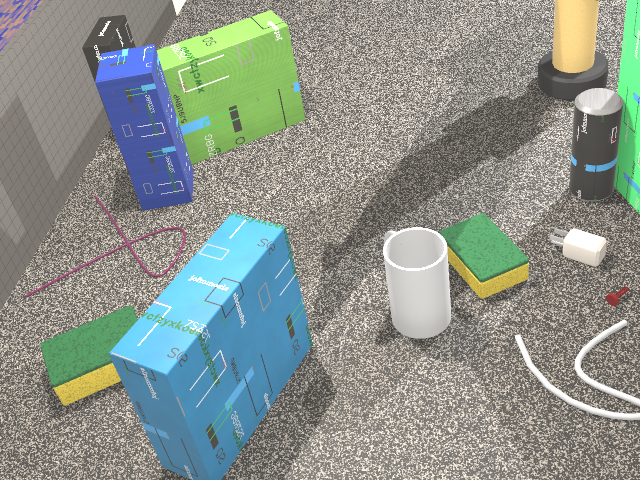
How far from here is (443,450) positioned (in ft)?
2.59

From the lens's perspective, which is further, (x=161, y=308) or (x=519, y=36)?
(x=519, y=36)

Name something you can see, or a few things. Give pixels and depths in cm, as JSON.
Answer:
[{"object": "plug", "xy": [581, 246], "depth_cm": 93.0}]

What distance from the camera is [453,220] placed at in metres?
1.03

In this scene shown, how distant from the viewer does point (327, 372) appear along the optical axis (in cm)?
88.2

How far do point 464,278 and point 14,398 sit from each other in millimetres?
520

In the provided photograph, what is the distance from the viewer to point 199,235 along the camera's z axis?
3.553 ft

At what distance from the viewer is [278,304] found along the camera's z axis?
2.699ft

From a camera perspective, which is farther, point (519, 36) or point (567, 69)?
point (519, 36)

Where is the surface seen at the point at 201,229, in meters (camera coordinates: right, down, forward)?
(-0.156, -0.014, 1.091)

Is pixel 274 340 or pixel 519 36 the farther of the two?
pixel 519 36

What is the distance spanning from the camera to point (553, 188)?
3.446 feet

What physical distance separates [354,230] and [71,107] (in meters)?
0.66

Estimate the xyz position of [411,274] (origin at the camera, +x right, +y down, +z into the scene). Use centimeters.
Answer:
(9.2, 3.5, 83.5)

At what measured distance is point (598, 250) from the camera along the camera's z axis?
92.1cm

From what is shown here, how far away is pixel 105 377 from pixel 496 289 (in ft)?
1.44

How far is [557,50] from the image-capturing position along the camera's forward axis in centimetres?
117.1

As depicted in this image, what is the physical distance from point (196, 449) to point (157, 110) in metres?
0.46
